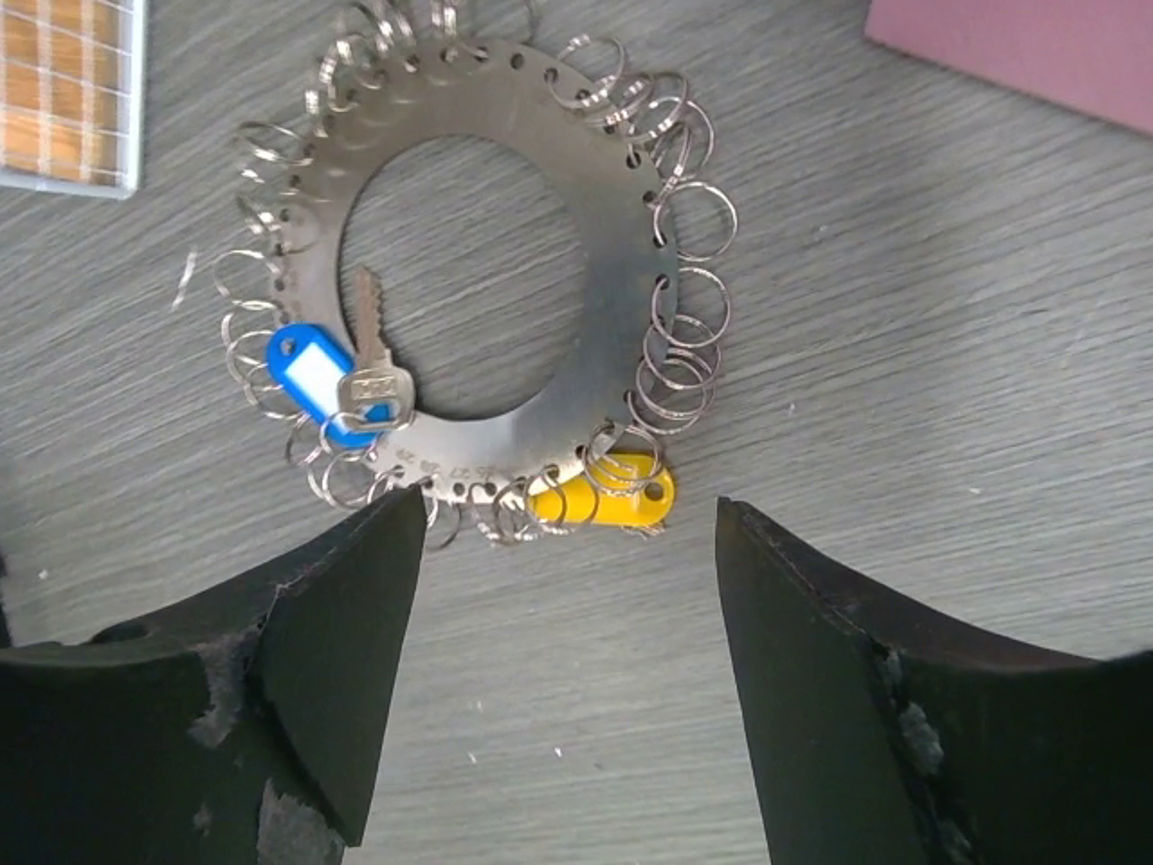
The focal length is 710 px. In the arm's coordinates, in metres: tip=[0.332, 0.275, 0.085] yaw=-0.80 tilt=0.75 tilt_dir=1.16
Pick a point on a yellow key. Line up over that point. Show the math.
Yellow key: pixel (642, 509)
Where the gripper would land: (644, 451)
Gap right in the picture ≈ 0.000 m
Gap up in the picture ≈ -0.018 m
Picture right, in the arm's axes = (cos(yaw), sin(yaw)) = (cos(-0.80), sin(-0.80)) = (0.697, -0.717)
Picture up, in the arm's axes = (-sin(yaw), cos(yaw)) = (0.717, 0.697)
Move = gap right · picture right + gap up · picture up = 0.000 · (0.697, -0.717) + (-0.018) · (0.717, 0.697) = (-0.013, -0.013) m
New position = tip + move = (0.332, 0.275) + (-0.013, -0.013) = (0.319, 0.262) m
Length of the move = √((-0.013)² + (-0.013)²) = 0.018 m
Lined up before the move (within 0.02 m)? 0.018 < 0.02, so yes
